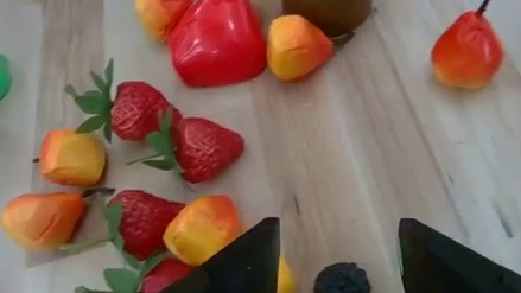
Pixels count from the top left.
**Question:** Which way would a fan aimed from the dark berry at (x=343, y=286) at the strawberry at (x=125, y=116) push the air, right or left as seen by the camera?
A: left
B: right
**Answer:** A

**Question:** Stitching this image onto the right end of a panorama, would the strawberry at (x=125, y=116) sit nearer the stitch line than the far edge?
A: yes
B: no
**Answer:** A

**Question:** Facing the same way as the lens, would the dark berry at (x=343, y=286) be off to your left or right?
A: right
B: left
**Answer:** A

